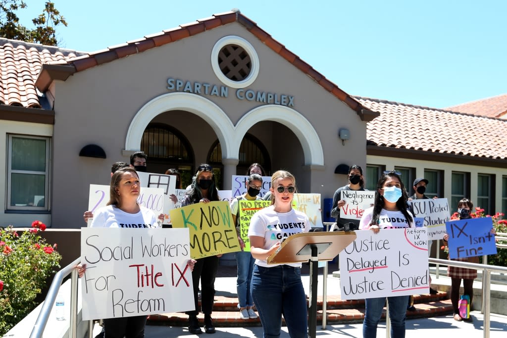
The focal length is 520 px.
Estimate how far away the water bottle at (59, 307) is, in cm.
552.0
